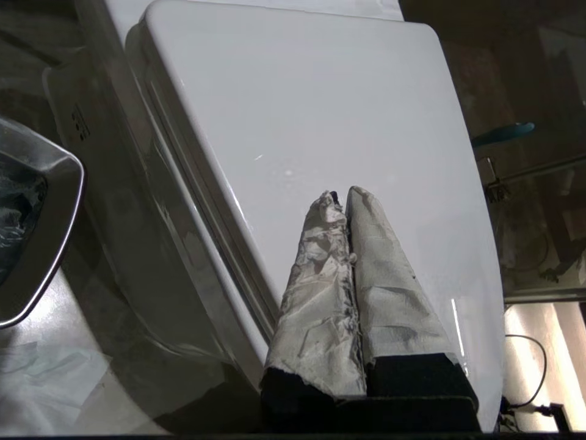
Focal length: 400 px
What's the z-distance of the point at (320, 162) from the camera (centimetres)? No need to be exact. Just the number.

35

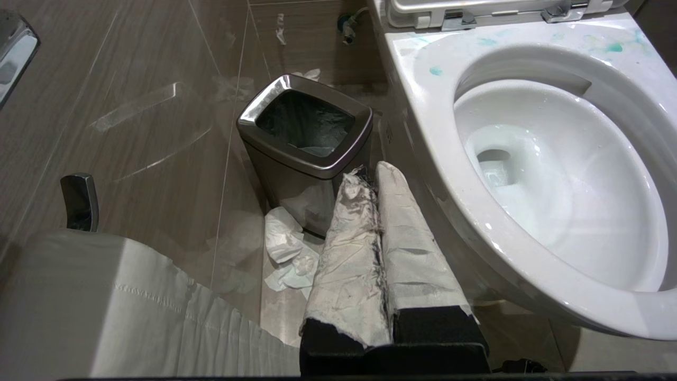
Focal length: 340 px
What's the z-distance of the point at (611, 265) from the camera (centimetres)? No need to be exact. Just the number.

44

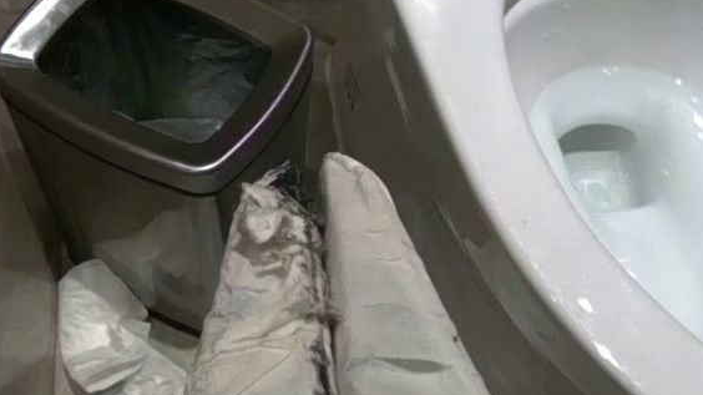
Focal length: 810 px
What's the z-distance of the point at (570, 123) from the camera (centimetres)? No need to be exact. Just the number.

63

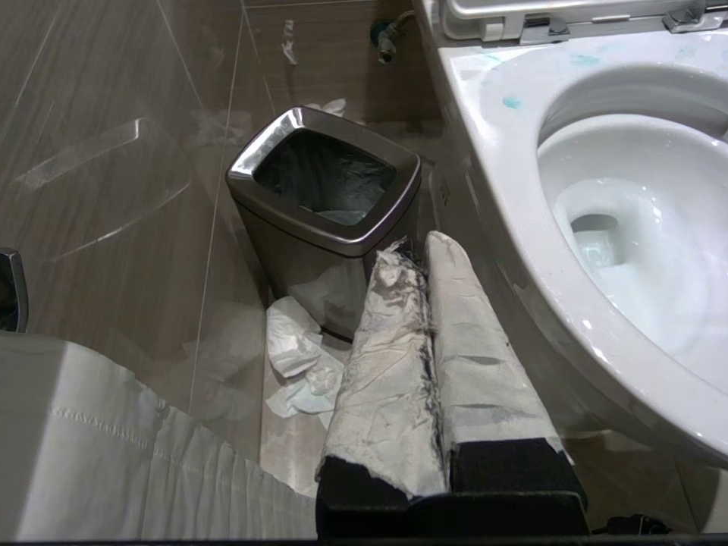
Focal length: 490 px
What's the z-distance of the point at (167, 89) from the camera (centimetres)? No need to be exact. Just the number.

53

